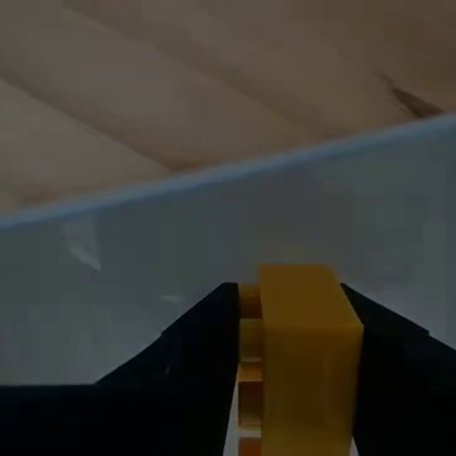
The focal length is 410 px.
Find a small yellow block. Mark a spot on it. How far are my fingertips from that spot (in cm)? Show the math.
Where the fingertips would meet: at (286, 300), depth ≈ 10.9 cm
Small yellow block: at (305, 322), depth ≈ 7.8 cm
Forward = object depth - fingertip depth = 7.8 - 10.9 = -3.1 cm
Right of the fingertips ≈ 0.1 cm
Down from the fingertips ≈ -0.1 cm
Straight-line distance = sqrt(forward^2 + right^2 + down^2) = sqrt((-3.1)^2 + 0.1^2 + (-0.1)^2) = 3.1 cm
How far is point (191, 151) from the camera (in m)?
0.122
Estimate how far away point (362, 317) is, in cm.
8.4
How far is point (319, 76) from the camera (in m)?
0.117
